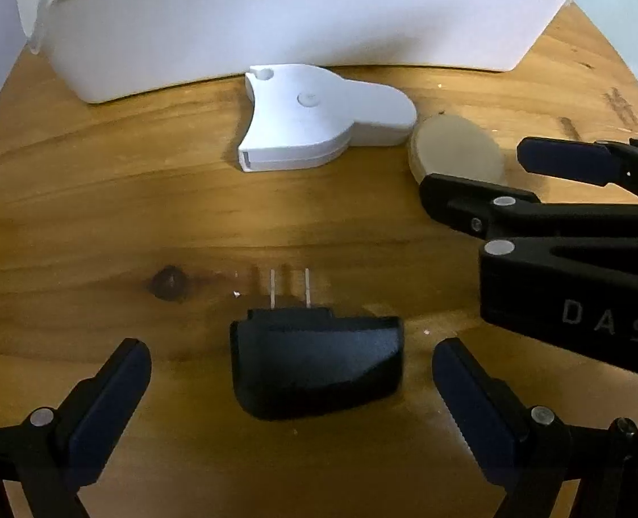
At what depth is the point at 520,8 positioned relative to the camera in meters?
0.133

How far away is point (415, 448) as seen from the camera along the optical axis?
124mm

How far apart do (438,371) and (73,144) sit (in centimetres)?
20.8

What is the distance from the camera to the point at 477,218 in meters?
0.103

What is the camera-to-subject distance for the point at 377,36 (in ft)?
0.513

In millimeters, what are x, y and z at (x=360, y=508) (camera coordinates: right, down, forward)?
(19, 101, 115)

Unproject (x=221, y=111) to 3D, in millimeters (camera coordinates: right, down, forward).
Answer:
(-50, -76, 164)

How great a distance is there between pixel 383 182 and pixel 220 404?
120 mm

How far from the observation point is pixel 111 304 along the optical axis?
130mm

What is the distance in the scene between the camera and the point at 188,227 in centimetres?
14.4

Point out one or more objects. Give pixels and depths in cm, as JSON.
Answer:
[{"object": "black plug adapter", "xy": [316, 364], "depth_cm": 10.8}, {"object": "round wooden table", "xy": [116, 216], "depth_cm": 14.2}]

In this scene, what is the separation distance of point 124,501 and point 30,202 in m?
0.158

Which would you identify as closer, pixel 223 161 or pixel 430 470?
pixel 430 470

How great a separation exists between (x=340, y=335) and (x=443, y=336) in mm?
55

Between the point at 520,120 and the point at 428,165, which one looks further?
the point at 520,120

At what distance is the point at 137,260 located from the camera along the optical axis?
0.137 meters

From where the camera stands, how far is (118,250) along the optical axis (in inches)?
5.41
